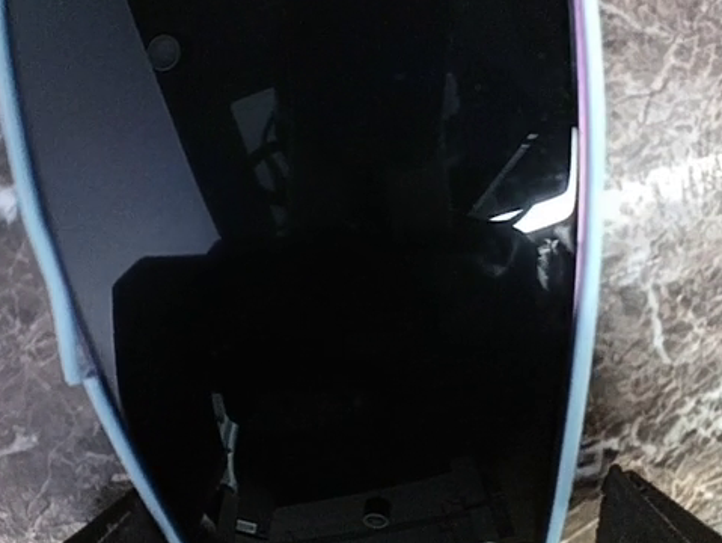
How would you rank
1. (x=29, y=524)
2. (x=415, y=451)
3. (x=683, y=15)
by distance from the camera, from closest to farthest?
(x=683, y=15)
(x=415, y=451)
(x=29, y=524)

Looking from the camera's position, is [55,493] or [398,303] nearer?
[398,303]

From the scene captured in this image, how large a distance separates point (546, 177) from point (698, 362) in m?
0.056

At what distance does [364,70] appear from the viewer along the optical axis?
6.0 cm

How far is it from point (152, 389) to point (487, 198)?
0.058 meters

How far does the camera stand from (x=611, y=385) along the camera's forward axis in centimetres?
8.7

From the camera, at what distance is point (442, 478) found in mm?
84

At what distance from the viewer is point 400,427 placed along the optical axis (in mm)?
80

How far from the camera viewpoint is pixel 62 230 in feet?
0.215

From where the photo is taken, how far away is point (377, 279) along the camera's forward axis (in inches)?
2.78

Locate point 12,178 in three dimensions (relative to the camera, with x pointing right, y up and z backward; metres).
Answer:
(-0.057, 0.014, -0.071)

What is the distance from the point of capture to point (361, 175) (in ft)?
0.213

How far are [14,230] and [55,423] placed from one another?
0.041 metres

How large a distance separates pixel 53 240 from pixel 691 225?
0.100m

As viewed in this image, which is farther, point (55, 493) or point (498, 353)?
point (55, 493)

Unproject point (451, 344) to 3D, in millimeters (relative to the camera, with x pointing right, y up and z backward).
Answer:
(13, -11, -74)

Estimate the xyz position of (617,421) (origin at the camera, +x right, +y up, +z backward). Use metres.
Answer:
(0.050, -0.030, -0.091)

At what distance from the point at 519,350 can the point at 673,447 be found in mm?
55

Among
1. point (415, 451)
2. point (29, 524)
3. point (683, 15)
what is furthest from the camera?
point (29, 524)

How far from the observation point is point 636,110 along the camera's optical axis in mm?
67

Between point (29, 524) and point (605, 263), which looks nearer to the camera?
point (605, 263)

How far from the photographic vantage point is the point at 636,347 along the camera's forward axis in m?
0.084

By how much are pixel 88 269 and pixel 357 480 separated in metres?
0.055
